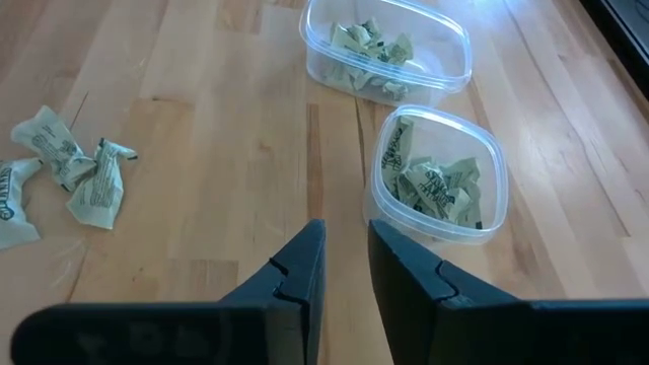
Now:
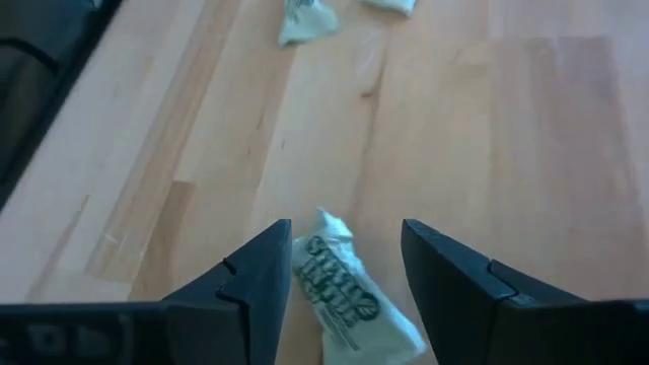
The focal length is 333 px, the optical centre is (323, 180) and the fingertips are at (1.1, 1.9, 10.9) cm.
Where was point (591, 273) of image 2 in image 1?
out of view
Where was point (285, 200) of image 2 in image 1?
out of view
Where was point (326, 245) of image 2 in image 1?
out of view
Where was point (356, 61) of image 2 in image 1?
[53, 273]
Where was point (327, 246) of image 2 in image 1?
out of view
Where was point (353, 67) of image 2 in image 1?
[49, 280]
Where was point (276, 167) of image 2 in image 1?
out of view
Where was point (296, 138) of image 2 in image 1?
out of view
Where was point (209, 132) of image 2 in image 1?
out of view
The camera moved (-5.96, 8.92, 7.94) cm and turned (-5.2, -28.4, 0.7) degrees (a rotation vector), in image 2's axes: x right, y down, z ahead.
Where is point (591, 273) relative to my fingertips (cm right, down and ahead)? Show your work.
Same point in image 1: out of view, so can't triangulate
Depth by eye: about 9.9 cm
Right of the camera: about 8.1 cm
Down from the camera: about 2.8 cm
Offset = (right, down, depth) - fingertips = (8.1, 2.8, 9.9) - (1.1, 1.9, 10.9) = (7.0, 0.9, -1.0) cm
If I closed now, would that point be between the fingertips? no
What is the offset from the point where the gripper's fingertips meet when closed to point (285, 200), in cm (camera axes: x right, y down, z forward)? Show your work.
Same point in image 1: out of view, so can't triangulate
Depth by eye: about 13.3 cm
Right of the camera = (x - centre x) * depth / focal length = (285 - 323) * 13.3 / 333 = -1.5 cm
Down from the camera = (y - centre y) * depth / focal length = (200 - 180) * 13.3 / 333 = 0.8 cm
Offset = (right, down, depth) - fingertips = (-1.5, 0.8, 13.3) - (1.1, 1.9, 10.9) = (-2.6, -1.1, 2.4) cm
If I closed now, would that point be between the fingertips? no
